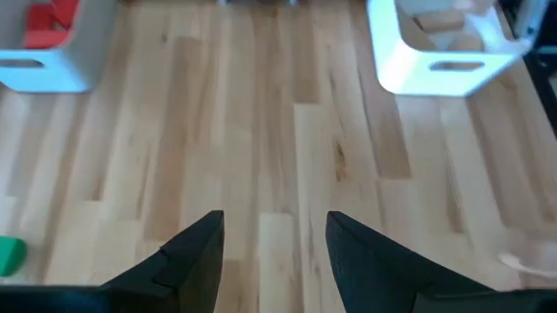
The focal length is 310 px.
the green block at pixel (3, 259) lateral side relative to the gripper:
Left.
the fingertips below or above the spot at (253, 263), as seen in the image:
Above.
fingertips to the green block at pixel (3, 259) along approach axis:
16.5 cm.
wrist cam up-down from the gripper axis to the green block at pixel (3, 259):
13.3 cm down.
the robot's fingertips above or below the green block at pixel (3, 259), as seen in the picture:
Above.
